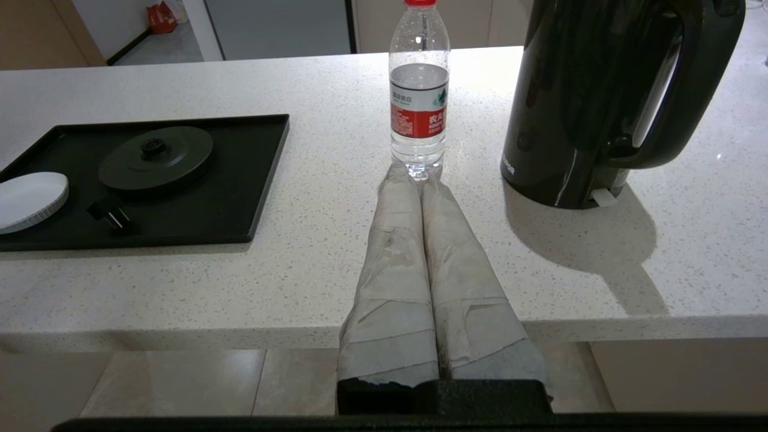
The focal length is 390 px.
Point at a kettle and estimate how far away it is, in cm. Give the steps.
Position in the image: (625, 57)
Opposite edges: (517, 77), (702, 114)
Size in the image = sqrt((702 - 517)^2 + (114 - 77)^2) = 189 px
Actual size: about 15.4 cm
Distance = focal length * actual size / size in the image = 390 * 15.4 / 189 = 31.8 cm
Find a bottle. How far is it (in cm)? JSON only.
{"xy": [420, 48], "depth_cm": 35.7}
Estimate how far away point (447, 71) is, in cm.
37.3
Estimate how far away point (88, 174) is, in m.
0.49
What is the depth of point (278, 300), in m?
0.35
